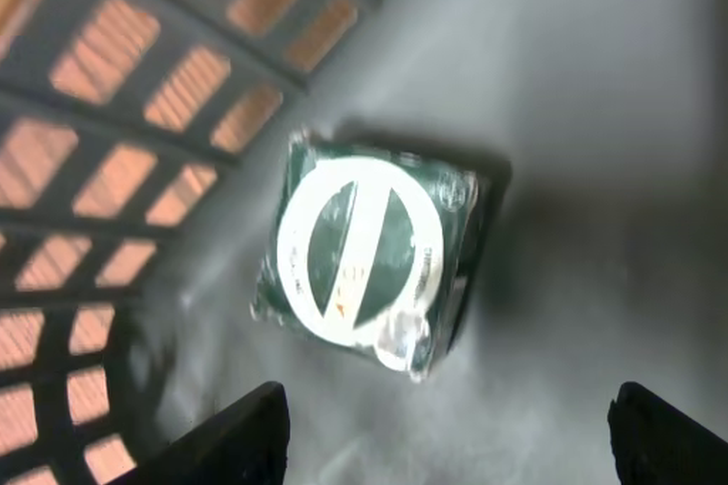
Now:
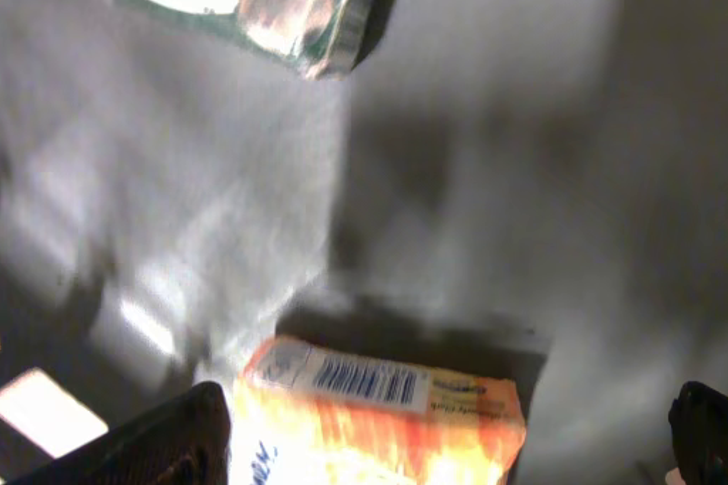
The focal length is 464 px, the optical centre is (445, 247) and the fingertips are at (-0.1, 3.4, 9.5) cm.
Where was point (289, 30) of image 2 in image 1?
[404, 357]
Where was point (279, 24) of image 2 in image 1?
[398, 353]
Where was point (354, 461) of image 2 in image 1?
out of view
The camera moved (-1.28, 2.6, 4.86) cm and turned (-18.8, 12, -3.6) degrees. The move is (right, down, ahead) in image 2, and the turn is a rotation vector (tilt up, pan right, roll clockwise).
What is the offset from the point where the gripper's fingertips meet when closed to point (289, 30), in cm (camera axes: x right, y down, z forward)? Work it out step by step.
Match in image 1: (404, 357)
Lens distortion: small
Corrected for the turn = (404, 357) rotated by (18.8, -12, 3.6) degrees = (302, 198)
Parallax in y = 198 − 30 = 168 px
Pixels from centre = 198 − 247 = -49 px
Depth = (focal length × move down − pixels from centre × move ahead) ÷ parallax = (464 × 2.6 − (-49) × 4.86) ÷ 168 = (1206.4 − (-238.14)) ÷ 168 = 1444.54 ÷ 168 = 8.6 cm
Right of the camera = (x − centre x) × depth ÷ focal length = (289 − 445) × 8.6 ÷ 464 = -2.9 cm
Down from the camera = (y − centre y) × depth ÷ focal length = (30 − 247) × 8.6 ÷ 464 = -4.0 cm
Offset = (right, down, depth) − fingertips = (-2.9, -4.0, 8.6) − (-0.1, 3.4, 9.5) = (-2.8, -7.4, -0.9) cm
Between the fingers? no
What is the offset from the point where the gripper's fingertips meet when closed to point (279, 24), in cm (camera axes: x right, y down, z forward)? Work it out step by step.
Match in image 1: (398, 353)
Lens distortion: small
Corrected for the turn = (398, 353) rotated by (18.8, -12, 3.6) degrees = (295, 193)
Parallax in y = 193 − 24 = 169 px
Pixels from centre = 193 − 247 = -54 px
Depth = (focal length × move down − pixels from centre × move ahead) ÷ parallax = (464 × 2.6 − (-54) × 4.86) ÷ 169 = (1206.4 − (-262.44)) ÷ 169 = 1468.84 ÷ 169 = 8.7 cm
Right of the camera = (x − centre x) × depth ÷ focal length = (279 − 445) × 8.7 ÷ 464 = -3.1 cm
Down from the camera = (y − centre y) × depth ÷ focal length = (24 − 247) × 8.7 ÷ 464 = -4.2 cm
Offset = (right, down, depth) − fingertips = (-3.1, -4.2, 8.7) − (-0.1, 3.4, 9.5) = (-3.0, -7.6, -0.8) cm
Between the fingers? no
